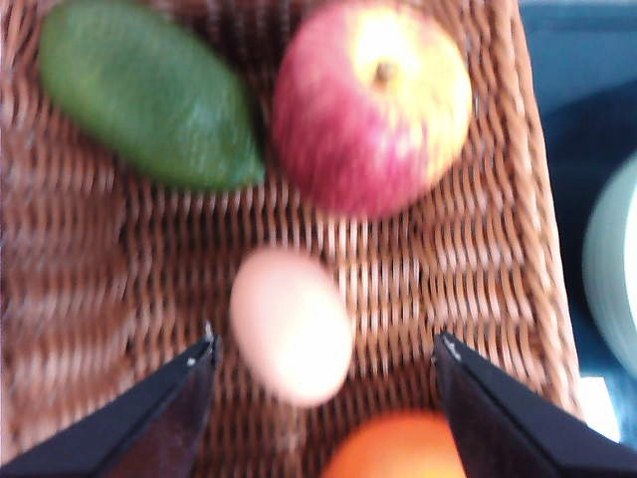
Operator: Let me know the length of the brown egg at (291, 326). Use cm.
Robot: about 6.0 cm
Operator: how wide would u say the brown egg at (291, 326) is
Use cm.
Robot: about 4.2 cm
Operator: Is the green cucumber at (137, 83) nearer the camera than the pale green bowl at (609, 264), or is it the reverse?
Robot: the green cucumber
